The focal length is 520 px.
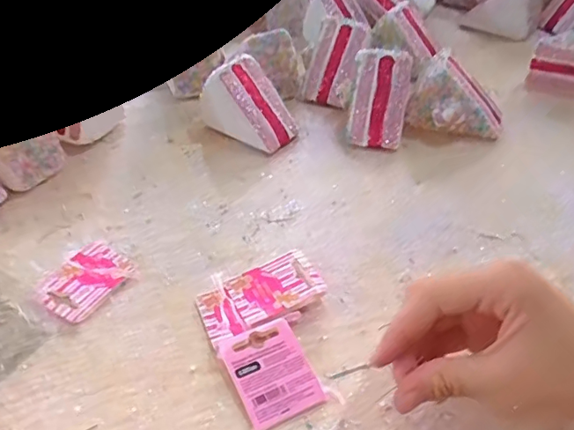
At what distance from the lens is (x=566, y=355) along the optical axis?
0.25 meters

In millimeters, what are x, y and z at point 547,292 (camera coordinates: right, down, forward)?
(125, 37, 250)

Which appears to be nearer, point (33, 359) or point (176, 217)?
point (33, 359)

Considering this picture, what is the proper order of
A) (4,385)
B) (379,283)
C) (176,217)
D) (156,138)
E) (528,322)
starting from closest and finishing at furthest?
(528,322) → (4,385) → (379,283) → (176,217) → (156,138)

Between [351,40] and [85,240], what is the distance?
32.1 centimetres

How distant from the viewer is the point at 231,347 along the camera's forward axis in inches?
12.28

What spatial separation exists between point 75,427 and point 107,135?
11.29 inches

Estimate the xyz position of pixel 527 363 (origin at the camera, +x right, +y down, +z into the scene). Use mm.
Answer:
(118, 73, 254)

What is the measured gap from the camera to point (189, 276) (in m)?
0.36

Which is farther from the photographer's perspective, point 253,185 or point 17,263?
point 253,185

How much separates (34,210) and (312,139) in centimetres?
24.5

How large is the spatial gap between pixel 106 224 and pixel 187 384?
0.16 m

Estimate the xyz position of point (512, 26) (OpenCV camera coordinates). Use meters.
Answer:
(0.279, -0.232, 0.640)

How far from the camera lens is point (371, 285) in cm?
35.8

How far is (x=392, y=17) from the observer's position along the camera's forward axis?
21.30 inches

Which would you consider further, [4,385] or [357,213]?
[357,213]

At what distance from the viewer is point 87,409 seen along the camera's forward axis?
290mm

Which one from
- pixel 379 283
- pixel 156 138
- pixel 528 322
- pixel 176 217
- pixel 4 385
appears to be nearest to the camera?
pixel 528 322

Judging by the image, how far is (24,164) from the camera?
41.7 centimetres

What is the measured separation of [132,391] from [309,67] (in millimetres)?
366

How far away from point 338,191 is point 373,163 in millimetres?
52

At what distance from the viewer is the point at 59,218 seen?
1.336 feet

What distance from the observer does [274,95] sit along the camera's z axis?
481 millimetres
